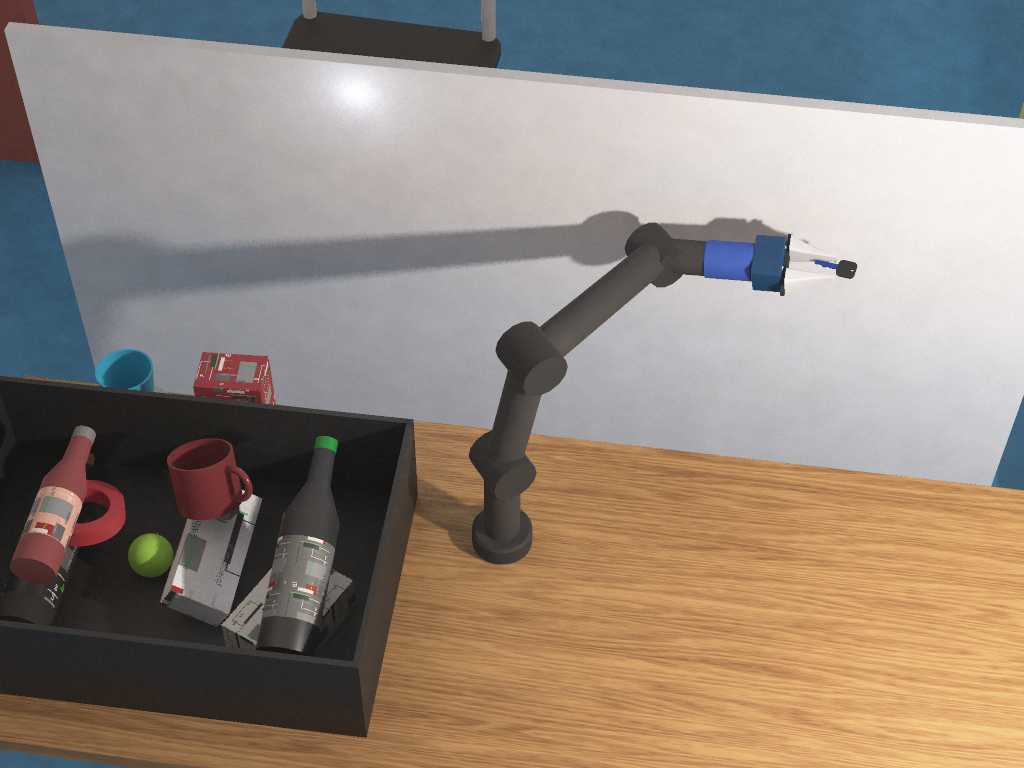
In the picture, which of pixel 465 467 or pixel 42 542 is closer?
pixel 42 542

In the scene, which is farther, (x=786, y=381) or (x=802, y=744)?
(x=786, y=381)

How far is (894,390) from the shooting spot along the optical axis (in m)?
2.700

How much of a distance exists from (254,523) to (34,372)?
1.291 meters

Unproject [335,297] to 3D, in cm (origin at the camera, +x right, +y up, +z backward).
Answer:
(-28.5, 14.0, -272.4)

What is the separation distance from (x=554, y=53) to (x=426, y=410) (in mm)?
1561

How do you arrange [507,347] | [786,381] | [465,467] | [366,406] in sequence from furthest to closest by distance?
[366,406] → [786,381] → [465,467] → [507,347]

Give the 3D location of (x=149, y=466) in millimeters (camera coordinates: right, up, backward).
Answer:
(-530, -121, -2470)

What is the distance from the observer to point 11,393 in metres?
2.383

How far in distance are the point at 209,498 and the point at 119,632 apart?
8.88 inches

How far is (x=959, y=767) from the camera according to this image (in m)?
2.166

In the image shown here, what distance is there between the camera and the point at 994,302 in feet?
8.286

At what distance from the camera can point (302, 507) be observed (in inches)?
86.68

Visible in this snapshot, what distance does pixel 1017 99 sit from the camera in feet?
13.370

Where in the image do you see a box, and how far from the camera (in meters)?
[210,564], 2.292 meters

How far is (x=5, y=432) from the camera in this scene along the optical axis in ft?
7.944

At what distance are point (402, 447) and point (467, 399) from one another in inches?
23.07

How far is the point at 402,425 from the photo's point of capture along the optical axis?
2.322 metres

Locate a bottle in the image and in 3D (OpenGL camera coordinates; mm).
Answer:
(54, 513), at (-597, -169, -2202)
